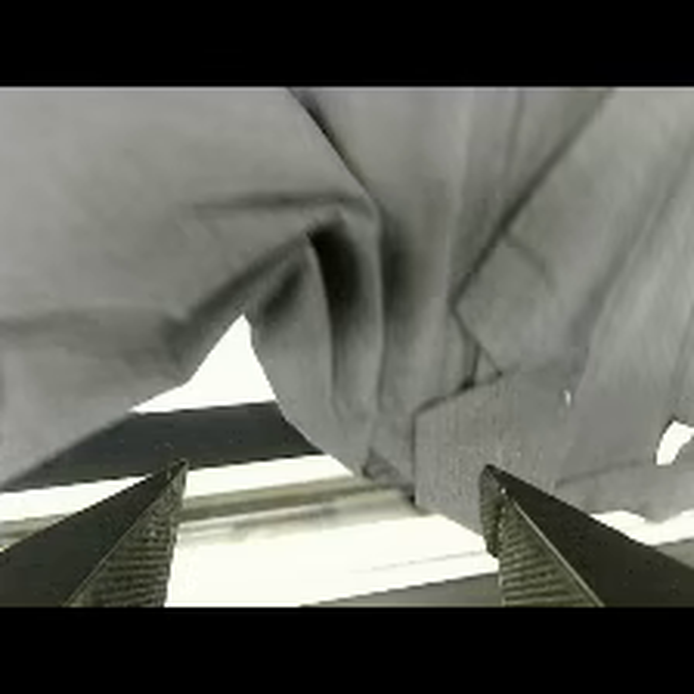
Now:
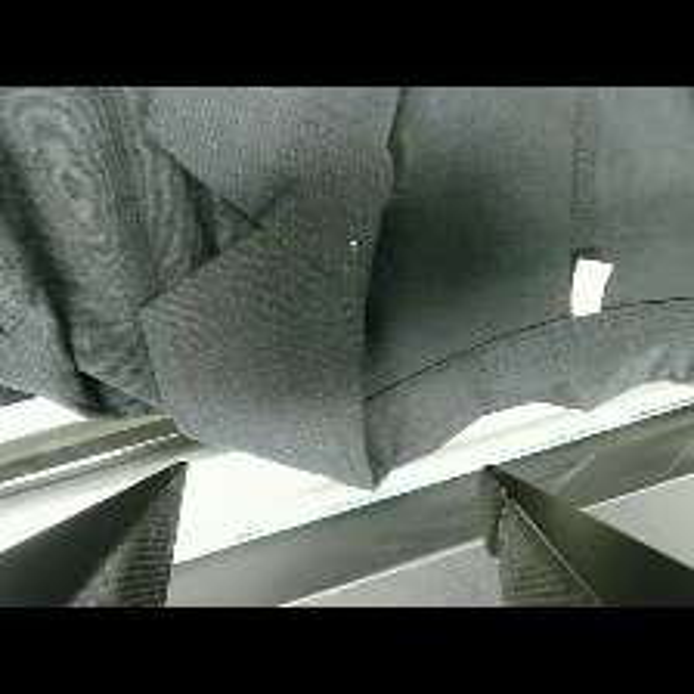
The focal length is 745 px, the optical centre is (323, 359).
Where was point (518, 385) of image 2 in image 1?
[615, 501]
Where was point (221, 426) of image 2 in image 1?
[445, 498]
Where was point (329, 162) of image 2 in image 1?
[552, 344]
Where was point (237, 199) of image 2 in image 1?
[493, 356]
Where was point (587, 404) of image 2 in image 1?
[652, 521]
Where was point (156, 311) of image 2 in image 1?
[427, 417]
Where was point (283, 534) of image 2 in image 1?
[429, 586]
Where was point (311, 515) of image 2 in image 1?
[450, 575]
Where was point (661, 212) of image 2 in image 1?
out of view
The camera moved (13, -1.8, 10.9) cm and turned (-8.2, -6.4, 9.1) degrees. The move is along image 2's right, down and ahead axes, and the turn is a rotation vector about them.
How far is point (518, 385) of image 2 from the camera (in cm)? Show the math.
Same point in image 1: (615, 501)
Lens distortion: small
Without the rotation = (615, 501) rotated by (8.2, 6.4, -9.1) degrees = (722, 341)
Disparity in x = 722 − 518 = 204 px
Pixels from centre = 722 − 323 = 399 px
Depth = (focal length × move right − pixels from centre × move ahead) / disparity = (745 × 13 − 399 × 10.9) / 204 = (9685 − 4349.1) / 204 = 5335.9 / 204 = 26.2 cm
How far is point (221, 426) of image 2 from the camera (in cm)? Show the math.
Same point in image 1: (445, 498)
Lens distortion: small
Without the rotation = (445, 498) rotated by (8.2, 6.4, -9.1) degrees = (542, 365)
Disparity in x = 542 − 221 = 321 px
Pixels from centre = 542 − 323 = 219 px
Depth = (focal length × move right − pixels from centre × move ahead) / disparity = (745 × 13 − 219 × 10.9) / 321 = (9685 − 2387.1) / 321 = 7297.9 / 321 = 22.7 cm
